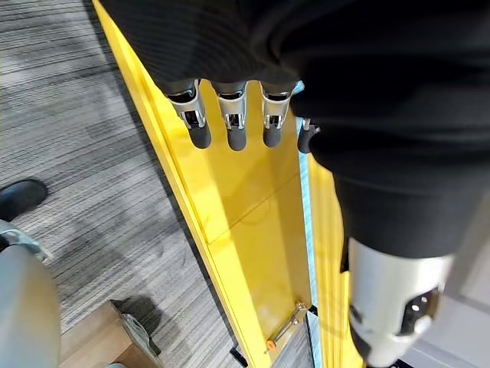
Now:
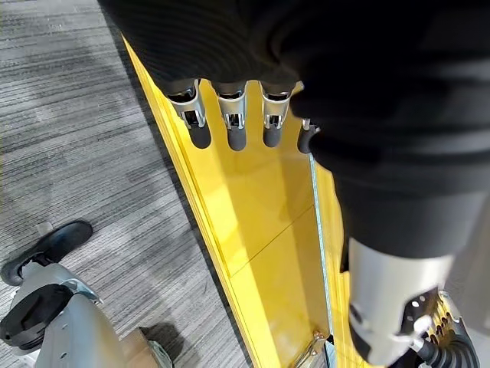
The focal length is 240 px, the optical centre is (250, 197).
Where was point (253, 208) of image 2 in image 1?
[234, 171]
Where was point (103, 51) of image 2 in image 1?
out of view
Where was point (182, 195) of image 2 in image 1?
[154, 158]
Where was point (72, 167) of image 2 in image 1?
[18, 115]
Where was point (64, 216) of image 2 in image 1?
[12, 173]
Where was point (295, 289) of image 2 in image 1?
[278, 260]
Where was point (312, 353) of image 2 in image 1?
[294, 323]
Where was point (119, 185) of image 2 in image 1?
[78, 141]
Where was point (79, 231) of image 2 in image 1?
[30, 192]
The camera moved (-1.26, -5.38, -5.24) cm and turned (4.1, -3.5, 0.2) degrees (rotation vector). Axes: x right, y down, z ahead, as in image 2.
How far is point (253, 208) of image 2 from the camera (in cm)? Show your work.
In image 1: (234, 171)
Lens distortion: small
Without the rotation = (234, 171) rotated by (-4.1, 3.5, -0.2) degrees = (249, 188)
Shift in y = 188 − 208 = -20 px
Pixels from centre = 188 − 197 = -9 px
Depth = (focal length × move down − pixels from centre × move ahead) ÷ shift = (240 × (-5.38) − (-9) × (-5.24)) ÷ (-20) = (-1291.2 − 47.16) ÷ (-20) = -1338.36 ÷ (-20) = 66.9 cm
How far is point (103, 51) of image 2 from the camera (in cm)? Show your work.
In image 1: out of view, so can't triangulate
Depth by eye ≈ 56.0 cm
